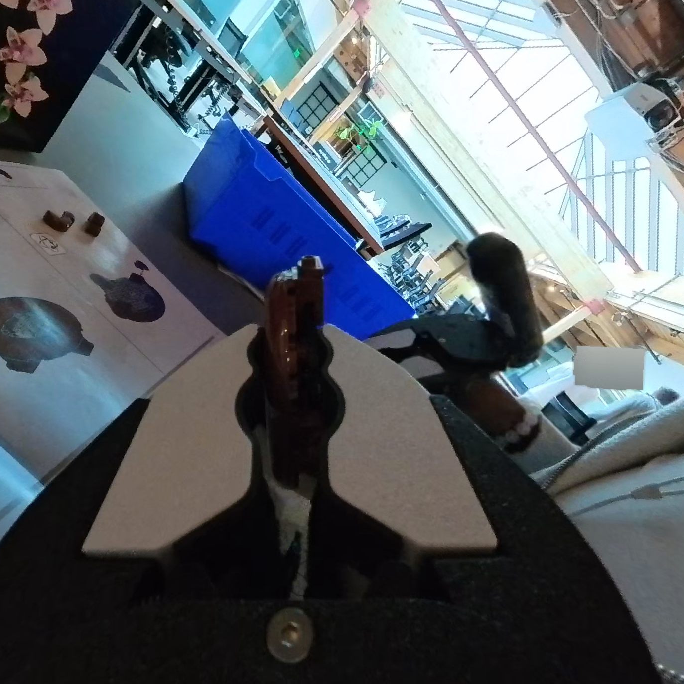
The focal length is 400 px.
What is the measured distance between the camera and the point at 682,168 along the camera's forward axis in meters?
3.769

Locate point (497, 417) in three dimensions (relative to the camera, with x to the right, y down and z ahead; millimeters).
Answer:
(129, 66, 363)

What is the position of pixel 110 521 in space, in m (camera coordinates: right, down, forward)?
(-0.039, 0.030, 0.062)

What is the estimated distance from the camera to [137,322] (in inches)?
9.38

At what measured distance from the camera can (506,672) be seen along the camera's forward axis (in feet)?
0.157

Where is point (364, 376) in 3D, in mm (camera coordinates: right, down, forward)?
(5, 9, 102)

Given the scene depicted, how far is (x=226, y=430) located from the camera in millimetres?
82

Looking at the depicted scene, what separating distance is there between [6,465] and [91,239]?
0.183 metres

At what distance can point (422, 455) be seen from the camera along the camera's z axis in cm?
8.1

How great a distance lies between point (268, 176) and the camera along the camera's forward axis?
0.561m

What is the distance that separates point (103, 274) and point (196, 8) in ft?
19.064

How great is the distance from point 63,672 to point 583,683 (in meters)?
0.062

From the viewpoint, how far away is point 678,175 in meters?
3.922

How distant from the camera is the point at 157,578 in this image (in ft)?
0.189

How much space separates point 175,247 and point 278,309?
0.941ft

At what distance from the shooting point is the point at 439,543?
0.065 meters
